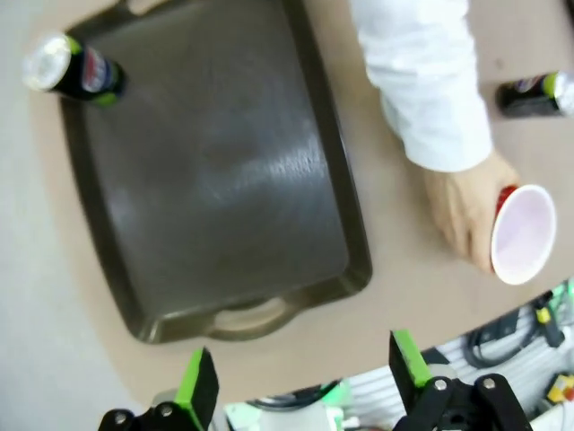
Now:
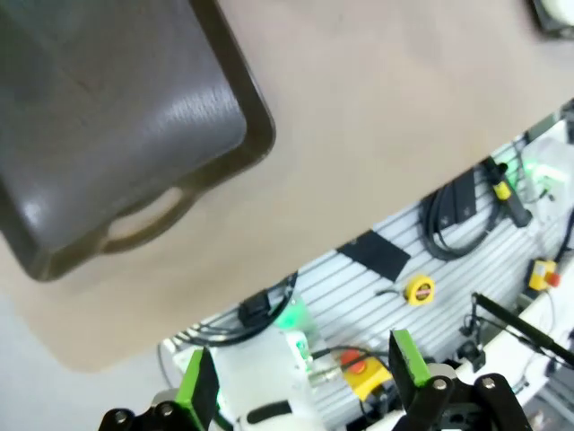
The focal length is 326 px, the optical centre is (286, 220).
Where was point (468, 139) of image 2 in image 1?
[521, 284]
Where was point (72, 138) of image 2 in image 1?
[198, 238]
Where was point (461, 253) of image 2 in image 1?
[493, 363]
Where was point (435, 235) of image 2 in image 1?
[475, 347]
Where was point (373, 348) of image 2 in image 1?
out of view
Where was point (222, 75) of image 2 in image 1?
[338, 216]
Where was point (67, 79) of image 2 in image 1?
[202, 186]
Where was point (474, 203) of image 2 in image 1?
[516, 322]
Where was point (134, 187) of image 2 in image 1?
[245, 290]
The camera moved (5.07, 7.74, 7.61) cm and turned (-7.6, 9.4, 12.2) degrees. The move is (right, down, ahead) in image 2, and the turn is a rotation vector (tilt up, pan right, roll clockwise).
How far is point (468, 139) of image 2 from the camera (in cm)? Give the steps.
Match in image 1: (521, 284)
Lens distortion: too large to triangulate
Depth ≈ 37.2 cm
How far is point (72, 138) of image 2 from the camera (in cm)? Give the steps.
Match in image 1: (198, 238)
Lens distortion: too large to triangulate
Depth ≈ 25.1 cm
